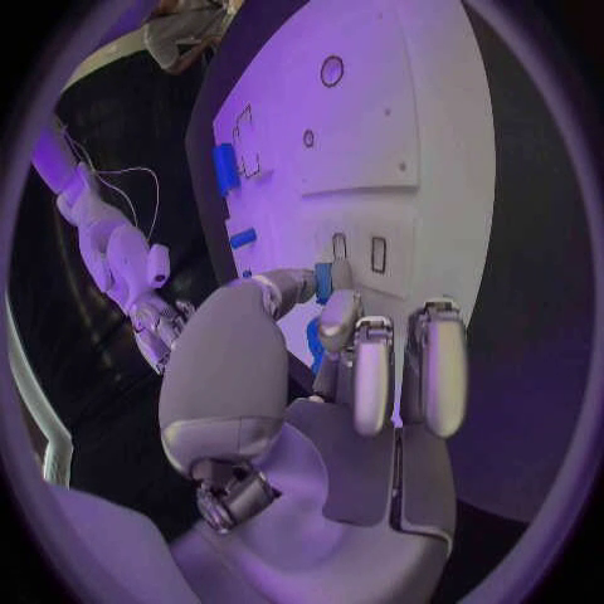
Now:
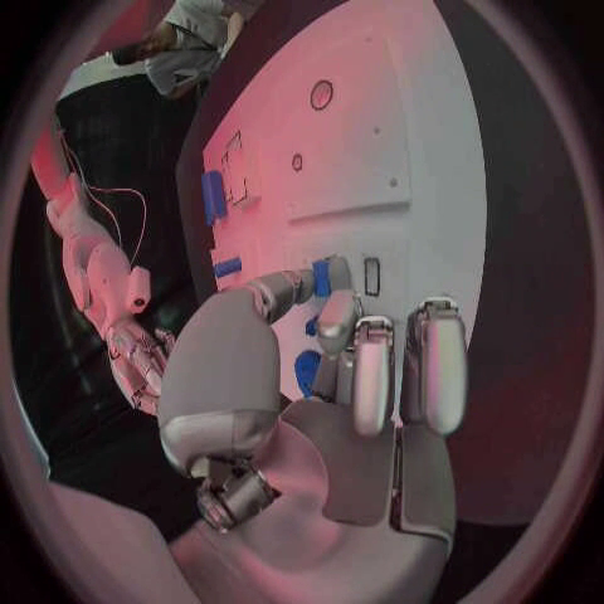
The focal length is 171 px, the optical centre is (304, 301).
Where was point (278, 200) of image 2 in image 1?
[290, 175]
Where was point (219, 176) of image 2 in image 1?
[231, 149]
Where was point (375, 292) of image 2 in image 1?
[381, 269]
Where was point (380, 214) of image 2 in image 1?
[389, 195]
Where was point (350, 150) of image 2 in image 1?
[361, 130]
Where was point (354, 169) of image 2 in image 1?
[364, 149]
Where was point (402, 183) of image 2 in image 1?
[411, 167]
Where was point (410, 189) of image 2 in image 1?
[419, 174]
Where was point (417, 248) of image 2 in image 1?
[423, 232]
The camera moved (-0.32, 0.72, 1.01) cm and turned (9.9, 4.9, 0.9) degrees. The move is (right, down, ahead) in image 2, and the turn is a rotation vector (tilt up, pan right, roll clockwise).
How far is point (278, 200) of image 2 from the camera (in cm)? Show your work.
In image 1: (290, 175)
Lens distortion: too large to triangulate
Estimated depth ~ 16.5 cm
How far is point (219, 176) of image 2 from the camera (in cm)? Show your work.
In image 1: (231, 149)
Lens distortion: too large to triangulate
Estimated depth ~ 22.5 cm
